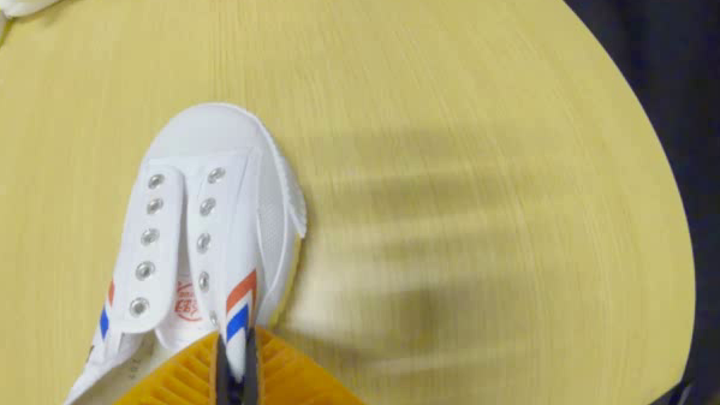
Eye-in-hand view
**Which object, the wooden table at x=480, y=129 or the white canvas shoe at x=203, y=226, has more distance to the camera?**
The wooden table

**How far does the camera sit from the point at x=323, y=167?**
8.4 inches

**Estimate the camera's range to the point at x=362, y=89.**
9.1 inches

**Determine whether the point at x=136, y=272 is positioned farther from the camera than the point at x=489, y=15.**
Nope

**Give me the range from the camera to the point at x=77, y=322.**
7.1 inches

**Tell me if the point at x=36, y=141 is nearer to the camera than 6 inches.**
Nope

